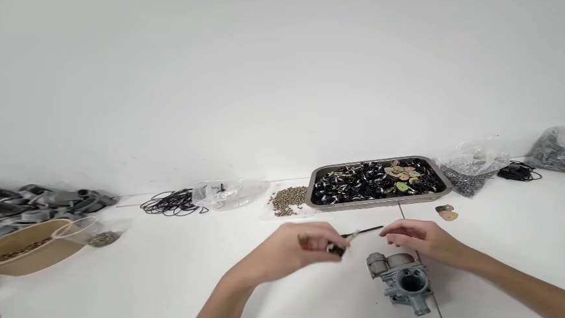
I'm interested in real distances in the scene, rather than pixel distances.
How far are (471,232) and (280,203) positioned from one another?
1.385 feet

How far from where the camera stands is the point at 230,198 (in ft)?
1.888

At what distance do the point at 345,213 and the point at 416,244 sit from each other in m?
0.202

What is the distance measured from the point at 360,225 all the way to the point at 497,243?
0.240m

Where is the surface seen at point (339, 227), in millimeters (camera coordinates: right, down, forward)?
(100, 168, 363)

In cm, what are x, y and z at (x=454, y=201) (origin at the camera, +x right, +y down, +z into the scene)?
(35.1, 11.1, 34.0)

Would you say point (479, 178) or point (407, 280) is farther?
point (479, 178)

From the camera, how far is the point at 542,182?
305 mm

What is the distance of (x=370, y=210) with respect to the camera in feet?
1.310

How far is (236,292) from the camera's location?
8.40 inches

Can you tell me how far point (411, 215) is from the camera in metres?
0.348

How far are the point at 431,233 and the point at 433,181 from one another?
0.219 m

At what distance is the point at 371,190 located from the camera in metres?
0.403

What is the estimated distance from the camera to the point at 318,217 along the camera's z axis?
16.87 inches

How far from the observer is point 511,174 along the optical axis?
34.3cm

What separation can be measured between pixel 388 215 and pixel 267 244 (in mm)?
260

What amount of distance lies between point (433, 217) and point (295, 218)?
28.9 cm

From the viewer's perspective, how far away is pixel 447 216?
312 mm

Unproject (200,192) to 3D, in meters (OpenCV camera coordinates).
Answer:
(-0.194, 0.116, 0.607)
